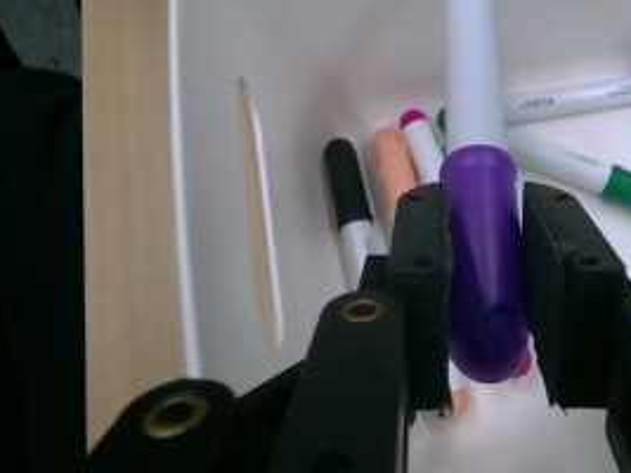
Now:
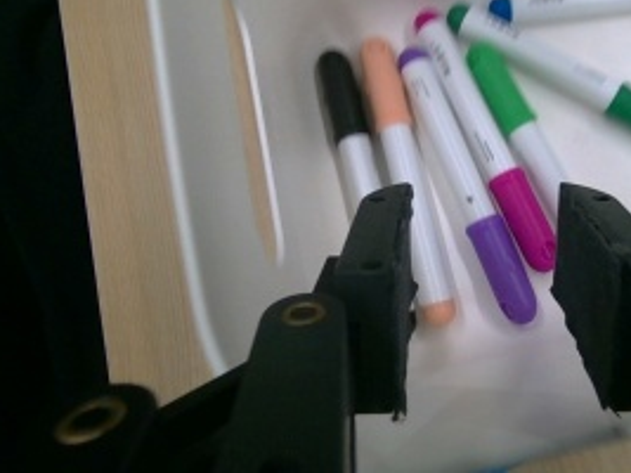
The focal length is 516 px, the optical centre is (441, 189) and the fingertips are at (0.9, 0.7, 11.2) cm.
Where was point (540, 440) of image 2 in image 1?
out of view
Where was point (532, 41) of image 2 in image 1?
[527, 134]
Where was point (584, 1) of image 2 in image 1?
[575, 97]
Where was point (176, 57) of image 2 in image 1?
[195, 137]
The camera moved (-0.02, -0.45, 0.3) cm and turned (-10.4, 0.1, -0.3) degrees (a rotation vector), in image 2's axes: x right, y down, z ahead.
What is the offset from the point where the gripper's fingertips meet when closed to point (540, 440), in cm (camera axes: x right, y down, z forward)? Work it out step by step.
Same point in image 1: out of view, so can't triangulate
Estimated depth ~ 21.5 cm
Right of the camera = (x - centre x) * depth / focal length = (540 - 441) * 21.5 / 516 = 4.1 cm
Down from the camera = (y - centre y) * depth / focal length = (440 - 189) * 21.5 / 516 = 10.5 cm
From the fingertips = (right, down, depth) - fingertips = (4.1, 10.5, 21.5) - (0.9, 0.7, 11.2) = (3.2, 9.8, 10.3) cm
Between the fingers? no
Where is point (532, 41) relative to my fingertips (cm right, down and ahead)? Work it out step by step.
Same point in image 1: (527, 134)
Lens distortion: small
Corrected for the turn = (527, 134) rotated by (10.4, -0.1, 0.3) degrees = (530, 37)
Parallax in y = 37 - 41 = -4 px, too small to triangulate
Estimated depth ~ 24.6 cm
Right of the camera = (x - centre x) * depth / focal length = (532 - 441) * 24.6 / 516 = 4.3 cm
Down from the camera = (y - centre y) * depth / focal length = (41 - 189) * 24.6 / 516 = -7.1 cm
From the fingertips = (right, down, depth) - fingertips = (4.3, -7.1, 24.6) - (0.9, 0.7, 11.2) = (3.4, -7.8, 13.4) cm
Between the fingers? no
